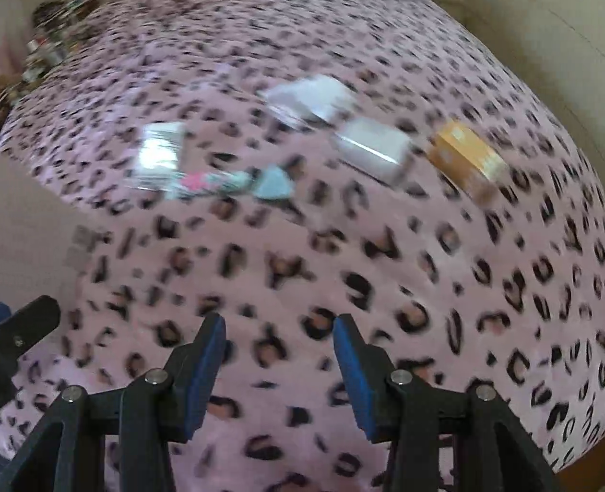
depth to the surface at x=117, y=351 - 272 millimetres.
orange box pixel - x=469, y=159
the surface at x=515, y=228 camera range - 294 millimetres.
